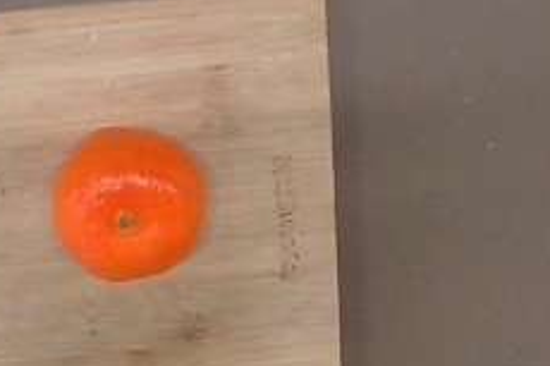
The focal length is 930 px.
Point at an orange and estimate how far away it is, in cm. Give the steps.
Pixel: (127, 192)
Edge pixels: (53, 204), (204, 204)
Size in the image = 204 - 53 = 151 px
Actual size ~ 7.1 cm
Depth = focal length * actual size / size in the image = 930 * 7.1 / 151 = 43.7 cm
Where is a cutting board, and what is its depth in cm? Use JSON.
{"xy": [44, 357], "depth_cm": 50.8}
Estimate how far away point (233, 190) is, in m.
0.483
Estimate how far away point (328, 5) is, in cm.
47.2
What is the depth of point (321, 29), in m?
0.461
